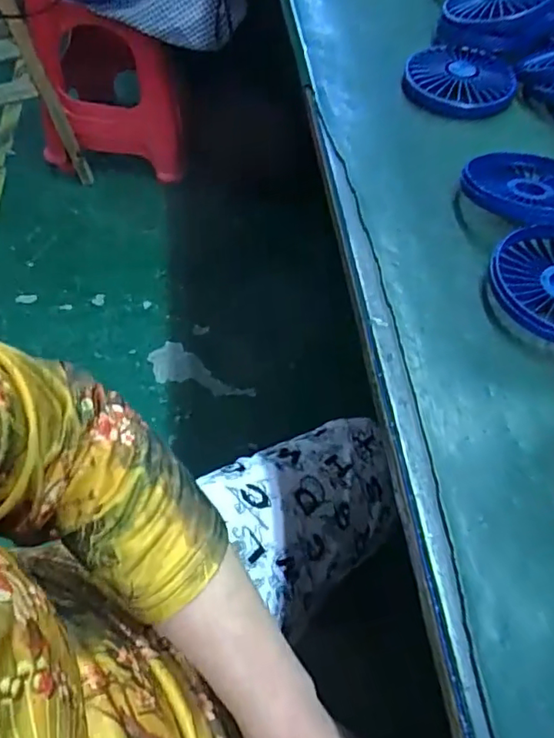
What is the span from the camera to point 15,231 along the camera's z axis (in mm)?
1344

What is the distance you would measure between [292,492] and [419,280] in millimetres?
225

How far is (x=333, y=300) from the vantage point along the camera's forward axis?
4.030 feet

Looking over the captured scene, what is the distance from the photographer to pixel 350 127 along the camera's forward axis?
43.2 cm

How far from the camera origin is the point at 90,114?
130.2cm

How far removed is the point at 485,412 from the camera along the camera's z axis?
0.295 meters

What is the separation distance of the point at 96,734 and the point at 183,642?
3.35 inches

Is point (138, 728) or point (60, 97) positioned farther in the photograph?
point (60, 97)

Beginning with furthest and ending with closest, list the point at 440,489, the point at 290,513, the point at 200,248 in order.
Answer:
the point at 200,248, the point at 290,513, the point at 440,489

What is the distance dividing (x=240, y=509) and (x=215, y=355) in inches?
29.19

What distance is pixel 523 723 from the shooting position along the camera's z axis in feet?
0.716

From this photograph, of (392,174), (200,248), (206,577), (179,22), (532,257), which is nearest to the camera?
(206,577)

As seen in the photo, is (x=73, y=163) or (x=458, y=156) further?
(x=73, y=163)

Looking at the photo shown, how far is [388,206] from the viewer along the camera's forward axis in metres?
0.384

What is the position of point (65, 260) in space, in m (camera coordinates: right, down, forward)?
(-0.482, -0.248, 1.288)

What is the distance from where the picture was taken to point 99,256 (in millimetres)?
1289

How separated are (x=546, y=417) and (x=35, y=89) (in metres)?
1.274

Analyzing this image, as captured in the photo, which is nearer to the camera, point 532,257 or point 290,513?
point 532,257

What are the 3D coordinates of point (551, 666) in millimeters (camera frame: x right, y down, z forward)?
(111, 121, 229)

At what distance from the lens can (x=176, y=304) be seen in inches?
49.31

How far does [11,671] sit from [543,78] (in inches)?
19.94

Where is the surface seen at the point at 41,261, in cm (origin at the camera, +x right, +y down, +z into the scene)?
(-53.7, -24.5, 129.4)

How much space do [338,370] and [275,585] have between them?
713mm
